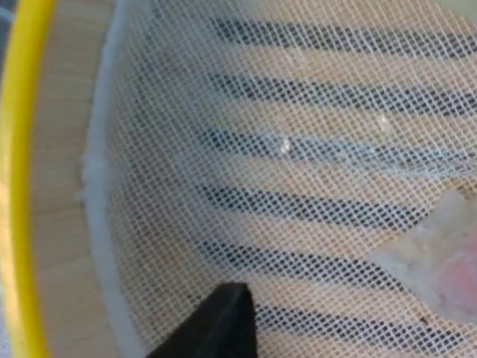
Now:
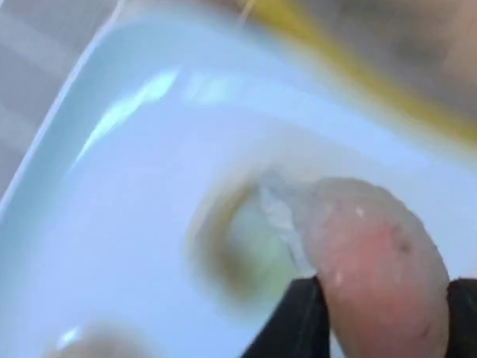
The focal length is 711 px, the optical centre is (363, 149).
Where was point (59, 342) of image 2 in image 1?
out of view
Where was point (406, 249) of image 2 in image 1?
moved
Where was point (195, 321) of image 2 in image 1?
out of view
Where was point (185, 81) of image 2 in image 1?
out of view
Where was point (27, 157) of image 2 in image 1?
out of view
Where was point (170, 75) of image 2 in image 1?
out of view
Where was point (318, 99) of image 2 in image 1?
out of view
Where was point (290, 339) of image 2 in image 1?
on the gripper
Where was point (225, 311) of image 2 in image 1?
out of view
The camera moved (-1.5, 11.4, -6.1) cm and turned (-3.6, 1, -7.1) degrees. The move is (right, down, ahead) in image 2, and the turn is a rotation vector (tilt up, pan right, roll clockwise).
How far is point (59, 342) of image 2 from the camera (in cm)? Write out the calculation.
Same point in image 1: out of view, so can't triangulate
Estimated depth ~ 29.5 cm
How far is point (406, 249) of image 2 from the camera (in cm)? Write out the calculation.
Same point in image 1: it moved, so can't triangulate
Estimated depth ~ 12.5 cm
